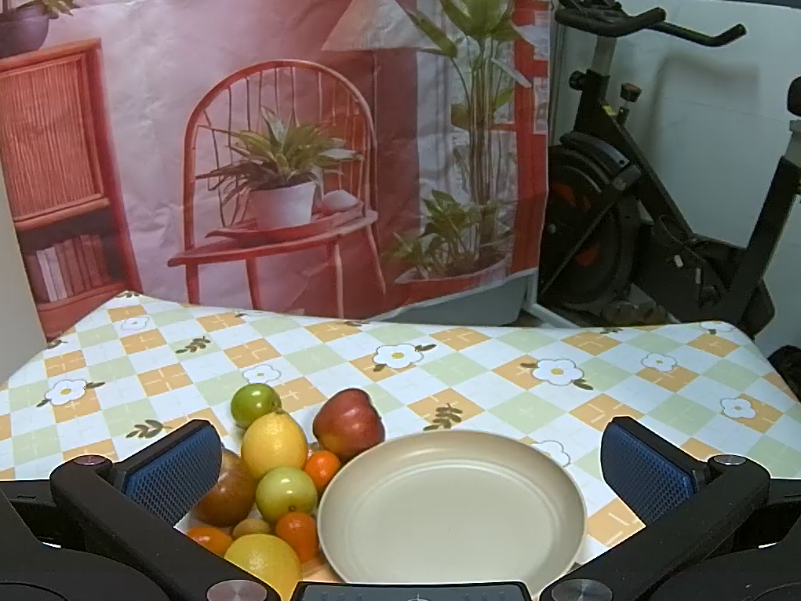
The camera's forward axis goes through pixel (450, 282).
Question: xyz of the lemon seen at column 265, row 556 relative to the camera, in millimetres, axes x forward, y right, z down.
Answer: [341, -93, 174]

Question: What would the coordinates of the large red apple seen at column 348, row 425 be in the camera's reference frame (x forward, y right, z down), in millimetres?
Answer: [466, -50, 113]

